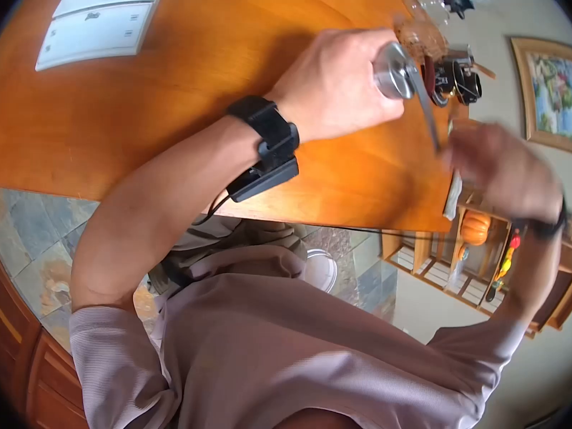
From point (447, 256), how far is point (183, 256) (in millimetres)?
1693

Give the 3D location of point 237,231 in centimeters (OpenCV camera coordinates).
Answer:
(-9.1, 3.2, 40.8)

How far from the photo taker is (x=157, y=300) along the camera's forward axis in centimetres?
31.9

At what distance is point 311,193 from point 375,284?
5.912 ft

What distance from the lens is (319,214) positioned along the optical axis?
0.951ft

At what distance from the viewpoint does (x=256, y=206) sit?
0.787ft

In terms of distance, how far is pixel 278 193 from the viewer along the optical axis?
0.815ft

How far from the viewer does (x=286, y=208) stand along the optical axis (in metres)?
0.260

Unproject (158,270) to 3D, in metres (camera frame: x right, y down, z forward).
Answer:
(-0.215, 0.096, 0.320)

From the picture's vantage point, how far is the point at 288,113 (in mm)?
145

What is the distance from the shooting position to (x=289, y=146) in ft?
0.512

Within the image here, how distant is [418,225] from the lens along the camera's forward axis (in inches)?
17.21

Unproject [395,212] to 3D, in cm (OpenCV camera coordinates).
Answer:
(20.5, -0.3, 37.5)

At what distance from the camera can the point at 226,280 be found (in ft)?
1.074

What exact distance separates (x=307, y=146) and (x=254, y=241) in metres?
0.233

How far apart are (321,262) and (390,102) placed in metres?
0.971

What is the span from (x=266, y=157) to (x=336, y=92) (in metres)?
0.069
